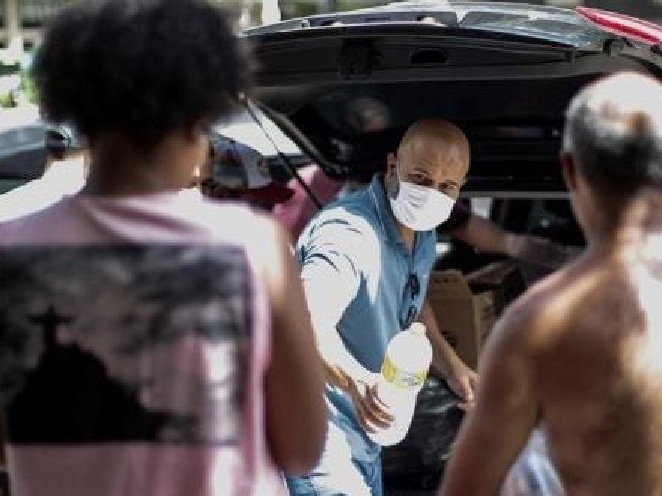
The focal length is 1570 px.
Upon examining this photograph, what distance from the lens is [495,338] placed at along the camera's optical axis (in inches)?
101

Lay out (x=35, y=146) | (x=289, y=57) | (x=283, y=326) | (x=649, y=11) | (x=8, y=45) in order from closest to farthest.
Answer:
1. (x=283, y=326)
2. (x=289, y=57)
3. (x=35, y=146)
4. (x=8, y=45)
5. (x=649, y=11)

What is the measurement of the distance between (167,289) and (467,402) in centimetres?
235

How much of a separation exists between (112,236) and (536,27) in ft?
5.87

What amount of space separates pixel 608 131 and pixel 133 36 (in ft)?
2.51

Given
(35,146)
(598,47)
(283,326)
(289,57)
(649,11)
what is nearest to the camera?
(283,326)

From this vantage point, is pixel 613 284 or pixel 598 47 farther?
pixel 598 47

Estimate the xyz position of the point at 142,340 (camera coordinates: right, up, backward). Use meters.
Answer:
(-0.28, -0.14, -2.34)

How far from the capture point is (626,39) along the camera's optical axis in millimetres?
3842

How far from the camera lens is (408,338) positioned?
3.85 m

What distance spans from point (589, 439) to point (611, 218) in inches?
14.2

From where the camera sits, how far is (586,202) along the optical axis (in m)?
2.56

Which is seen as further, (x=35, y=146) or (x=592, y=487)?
(x=35, y=146)

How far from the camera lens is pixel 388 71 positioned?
180 inches

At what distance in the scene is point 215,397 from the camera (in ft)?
7.61

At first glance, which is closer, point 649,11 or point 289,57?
point 289,57

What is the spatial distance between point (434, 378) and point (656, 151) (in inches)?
124

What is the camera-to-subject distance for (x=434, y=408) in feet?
18.9

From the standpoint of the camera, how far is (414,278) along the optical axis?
4281 millimetres

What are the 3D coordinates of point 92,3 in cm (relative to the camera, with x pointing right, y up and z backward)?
(-38, 39, -249)

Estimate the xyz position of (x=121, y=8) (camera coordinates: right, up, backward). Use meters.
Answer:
(-0.32, 0.37, -2.43)

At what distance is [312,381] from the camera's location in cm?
241

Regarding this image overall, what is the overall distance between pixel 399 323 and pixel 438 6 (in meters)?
0.84
